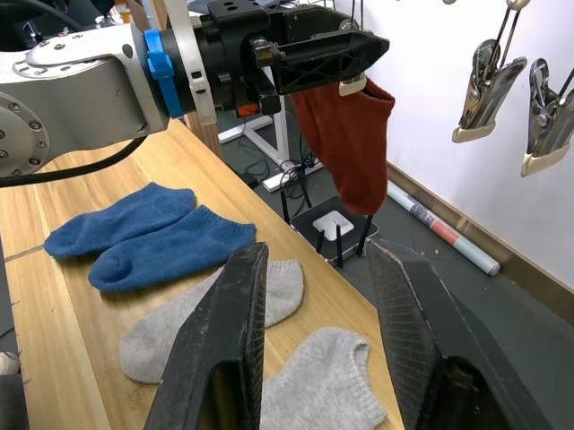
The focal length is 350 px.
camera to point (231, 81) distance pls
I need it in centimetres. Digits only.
21.0
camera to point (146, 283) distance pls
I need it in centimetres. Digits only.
36.5
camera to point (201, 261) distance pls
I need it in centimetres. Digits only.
37.4
